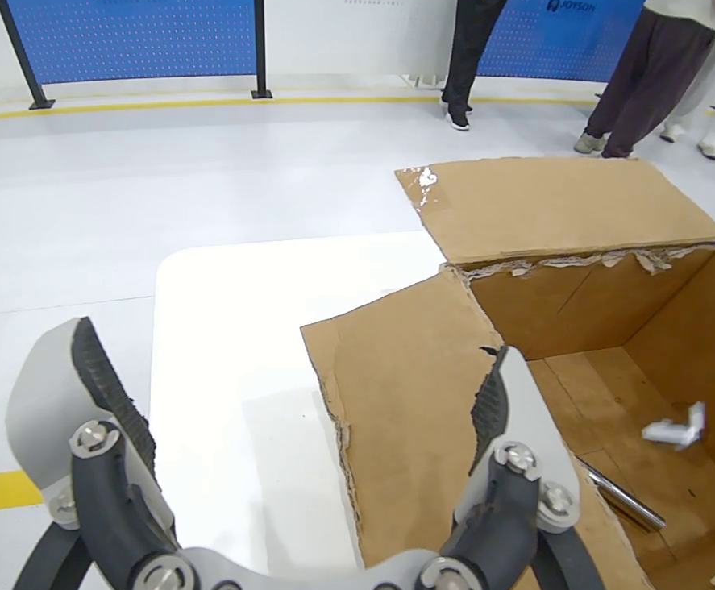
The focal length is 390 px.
The surface at (x=401, y=84) lies at roughly 10.2 ft from the camera.
The Euclidean distance from the surface at (x=181, y=54) to the surface at (x=143, y=38) measures 0.8 ft.
The z-distance from the camera to the surface at (x=16, y=484) is 2.7 ft.
Measured in 3D, the distance from the surface at (x=39, y=570) to the surface at (x=16, y=484) is 3.9 ft.
The surface at (x=39, y=570) has a depth from the camera of 0.2 ft.
Measured from the camera, the farther of the surface at (x=181, y=54) and the surface at (x=259, y=500) is the surface at (x=181, y=54).
The surface at (x=143, y=38) appears at a camera distance of 7.7 ft.
The segment joining the surface at (x=401, y=84) and the surface at (x=155, y=70) has a length of 5.9 ft.
